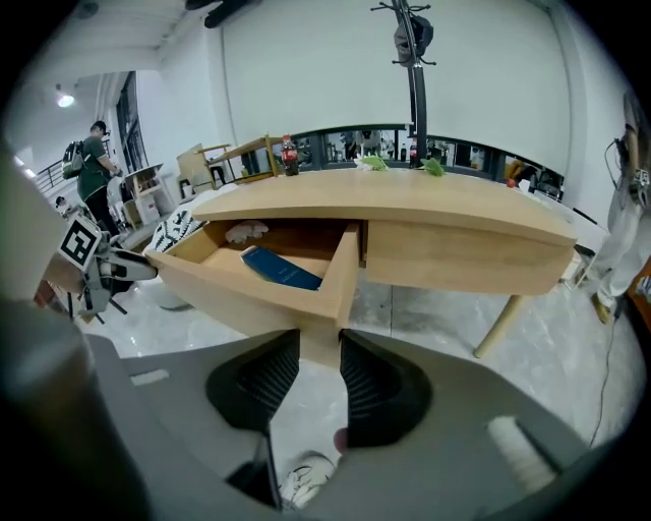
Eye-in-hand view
Is the distance from the camera to point (398,142) greater than the distance to point (388,185)? (Y/N)
Answer: Y
Is the distance from the camera to the book @ (283,270) greater than the distance to point (344,150)? (Y/N)
Answer: N
Is the distance from the camera to point (261,268) greater than the distance to point (403,207)? (Y/N)
Answer: Y
Is the distance from the camera to point (357,306) greater than the distance to point (393,282)? (Y/N)
Answer: Y
Compute the norm of the vector from point (357,306) to the book @ (283,270).
Answer: Approximately 17.3 inches
What's the straight distance from point (261,268) over to point (344,150)?
Answer: Approximately 60.2 inches
Point (393,282) is how far from point (388,185)?
Answer: Approximately 6.4 inches
